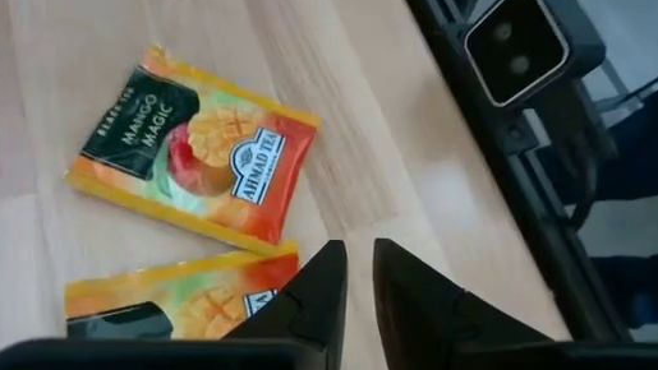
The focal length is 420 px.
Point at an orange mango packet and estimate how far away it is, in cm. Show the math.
Pixel: (196, 149)
Opposite edges: (107, 113), (294, 184)
Apparent size = sqrt((294 - 107)**2 + (184 - 113)**2) = 200 px
Actual size ~ 7.4 cm
Depth = focal length * actual size / apparent size = 420 * 7.4 / 200 = 15.5 cm
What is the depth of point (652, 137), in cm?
63.3
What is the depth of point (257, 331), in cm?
6.1
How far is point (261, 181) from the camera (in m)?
0.157
